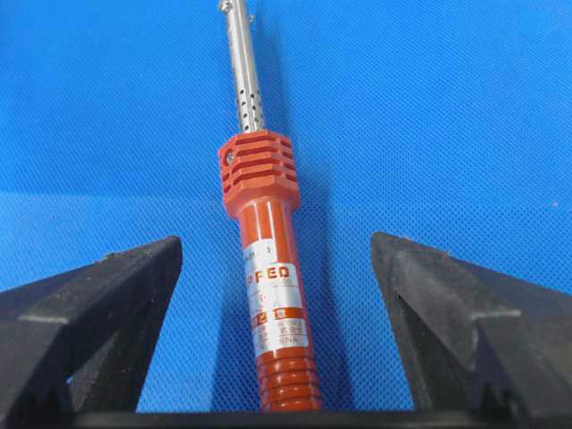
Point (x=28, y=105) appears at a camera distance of 0.227 m.
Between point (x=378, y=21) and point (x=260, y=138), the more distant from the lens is point (x=378, y=21).
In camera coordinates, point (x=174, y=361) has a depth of 0.167 m.
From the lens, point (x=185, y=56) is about 0.227 m away.
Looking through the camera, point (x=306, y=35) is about 0.225 m away.
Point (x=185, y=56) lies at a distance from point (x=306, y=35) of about 0.048 m.
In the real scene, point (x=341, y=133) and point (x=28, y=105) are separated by 0.124 m, point to point.
